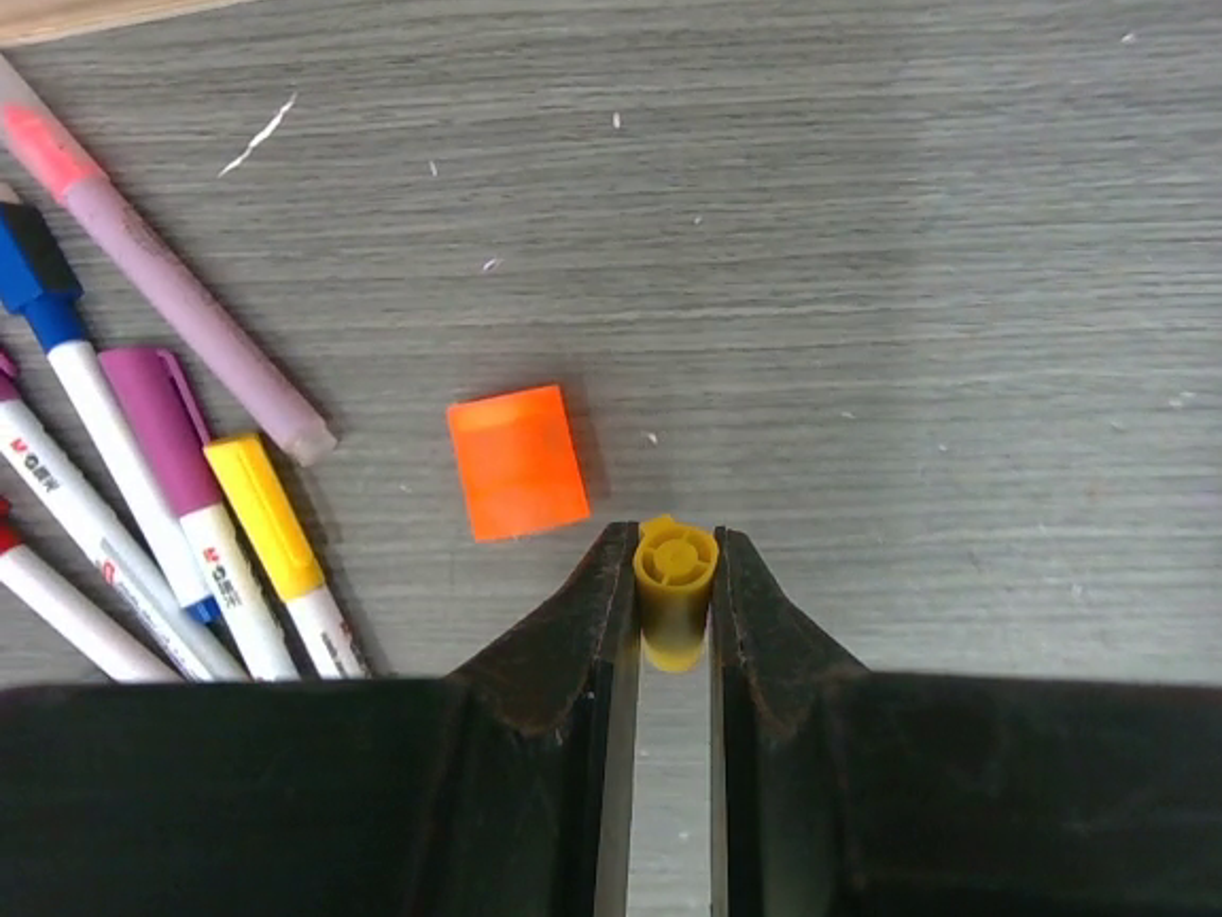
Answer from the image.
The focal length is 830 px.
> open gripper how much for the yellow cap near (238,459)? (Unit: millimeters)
12 mm
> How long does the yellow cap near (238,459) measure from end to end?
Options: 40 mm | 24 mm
40 mm
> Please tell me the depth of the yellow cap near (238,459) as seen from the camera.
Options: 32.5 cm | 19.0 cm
19.0 cm
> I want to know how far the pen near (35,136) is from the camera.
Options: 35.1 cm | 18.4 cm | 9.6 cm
18.4 cm
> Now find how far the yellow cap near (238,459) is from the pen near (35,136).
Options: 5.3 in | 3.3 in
3.3 in
